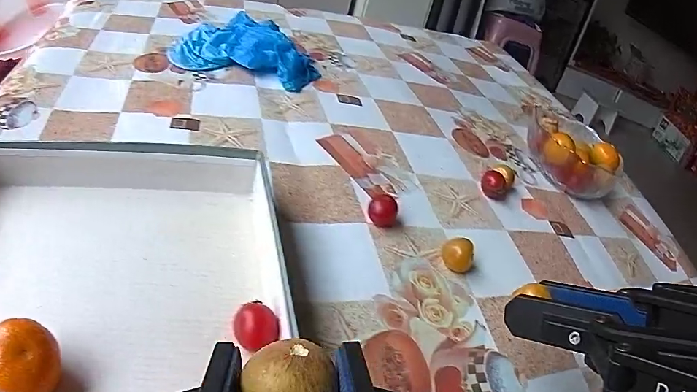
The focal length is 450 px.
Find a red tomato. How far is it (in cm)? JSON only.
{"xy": [253, 325], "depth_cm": 21.4}
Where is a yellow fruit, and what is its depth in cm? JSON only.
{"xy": [602, 154], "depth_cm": 40.4}
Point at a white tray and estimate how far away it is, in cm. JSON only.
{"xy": [131, 250], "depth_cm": 25.5}
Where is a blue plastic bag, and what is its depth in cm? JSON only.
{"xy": [257, 45], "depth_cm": 44.7}
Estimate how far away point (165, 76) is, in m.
0.425
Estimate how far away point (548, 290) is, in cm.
18.2
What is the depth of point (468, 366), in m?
0.244
